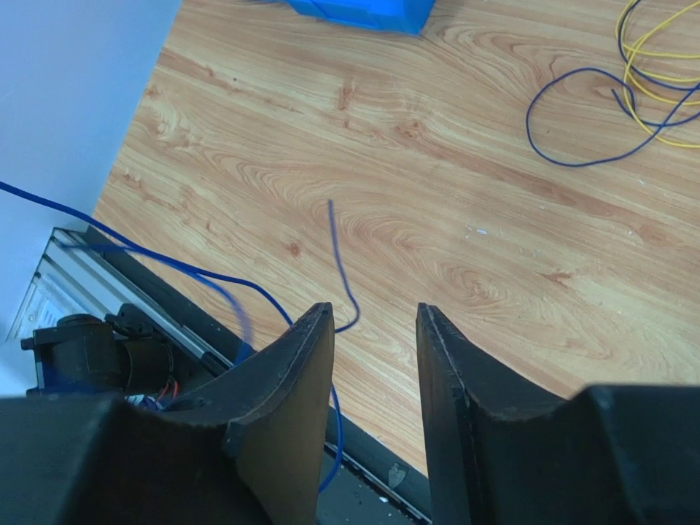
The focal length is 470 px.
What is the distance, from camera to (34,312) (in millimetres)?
714

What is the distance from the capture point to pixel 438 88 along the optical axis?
0.444m

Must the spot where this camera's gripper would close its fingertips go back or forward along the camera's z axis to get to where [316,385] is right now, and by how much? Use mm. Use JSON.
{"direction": "back", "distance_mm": 49}

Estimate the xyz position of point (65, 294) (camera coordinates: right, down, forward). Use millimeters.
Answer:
(-401, 45, 683)

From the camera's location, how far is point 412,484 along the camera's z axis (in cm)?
42.3

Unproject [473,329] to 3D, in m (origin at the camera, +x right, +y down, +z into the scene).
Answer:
(0.107, 0.058, 0.399)

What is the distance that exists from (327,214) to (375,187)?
59mm

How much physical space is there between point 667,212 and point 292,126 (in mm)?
373

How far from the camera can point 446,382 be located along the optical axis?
8.5 cm

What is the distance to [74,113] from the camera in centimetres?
66.7

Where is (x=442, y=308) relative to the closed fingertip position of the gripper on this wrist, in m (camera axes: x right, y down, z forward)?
(0.076, 0.024, 0.266)

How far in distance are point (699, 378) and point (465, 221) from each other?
211 mm

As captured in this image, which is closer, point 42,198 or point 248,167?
point 248,167

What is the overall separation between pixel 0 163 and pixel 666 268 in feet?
2.491

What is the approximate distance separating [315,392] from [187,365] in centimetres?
48.4

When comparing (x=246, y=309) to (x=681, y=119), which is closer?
(x=681, y=119)

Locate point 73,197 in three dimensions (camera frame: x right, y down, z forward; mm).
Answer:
(-411, -96, 717)

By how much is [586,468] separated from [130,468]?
32mm

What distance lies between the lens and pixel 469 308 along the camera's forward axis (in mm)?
404

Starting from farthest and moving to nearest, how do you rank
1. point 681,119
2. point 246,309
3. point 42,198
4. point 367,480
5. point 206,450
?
point 42,198 → point 246,309 → point 367,480 → point 681,119 → point 206,450

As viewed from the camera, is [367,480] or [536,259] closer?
[536,259]

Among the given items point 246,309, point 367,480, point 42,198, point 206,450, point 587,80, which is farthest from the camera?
point 42,198

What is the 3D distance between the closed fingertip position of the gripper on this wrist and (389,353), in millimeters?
295

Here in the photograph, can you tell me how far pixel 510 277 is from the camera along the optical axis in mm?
389

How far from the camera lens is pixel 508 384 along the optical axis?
0.269 ft

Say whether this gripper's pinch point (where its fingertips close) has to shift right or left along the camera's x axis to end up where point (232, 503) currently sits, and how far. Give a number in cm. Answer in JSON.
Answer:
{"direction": "left", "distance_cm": 2.1}

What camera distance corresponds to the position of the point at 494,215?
0.403 metres
